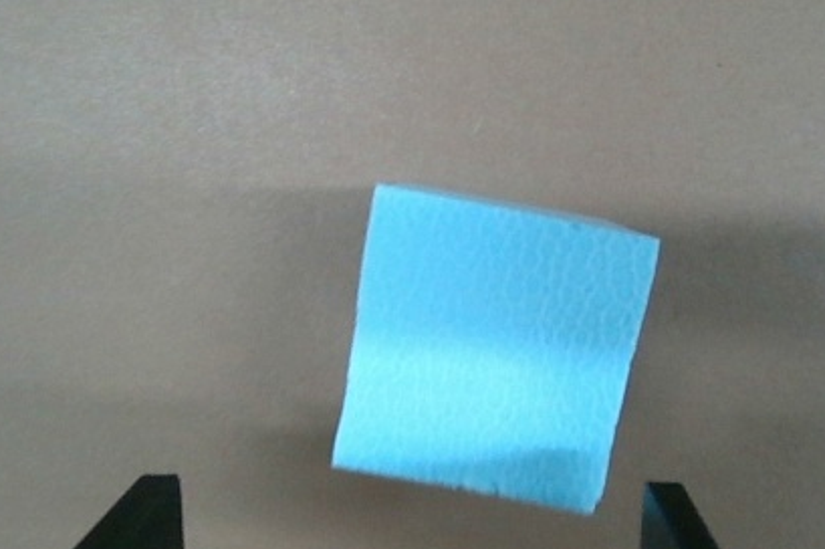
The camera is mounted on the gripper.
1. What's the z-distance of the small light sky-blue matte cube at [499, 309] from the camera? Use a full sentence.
In camera coordinates, the small light sky-blue matte cube at [499, 309] has a depth of 14.6 cm.
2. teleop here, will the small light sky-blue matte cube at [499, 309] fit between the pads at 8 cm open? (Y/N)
Y
